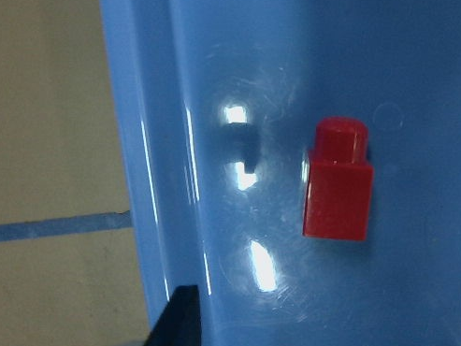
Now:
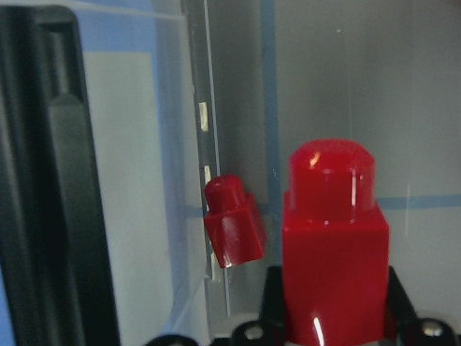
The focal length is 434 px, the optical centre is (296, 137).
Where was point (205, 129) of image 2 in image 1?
out of view
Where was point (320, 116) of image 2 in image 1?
out of view
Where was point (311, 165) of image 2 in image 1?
moved
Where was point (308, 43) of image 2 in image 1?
out of view
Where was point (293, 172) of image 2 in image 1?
moved
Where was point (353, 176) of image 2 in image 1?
moved
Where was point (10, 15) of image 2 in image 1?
moved
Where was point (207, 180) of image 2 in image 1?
out of view
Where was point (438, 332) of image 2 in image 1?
on the gripper
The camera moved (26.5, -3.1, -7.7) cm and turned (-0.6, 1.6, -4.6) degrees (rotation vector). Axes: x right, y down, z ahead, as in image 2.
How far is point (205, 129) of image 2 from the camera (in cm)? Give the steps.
Match in image 1: out of view, so can't triangulate
Estimated depth ≈ 31.2 cm
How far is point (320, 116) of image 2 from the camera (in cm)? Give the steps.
Match in image 1: out of view, so can't triangulate
Estimated depth ≈ 31.4 cm
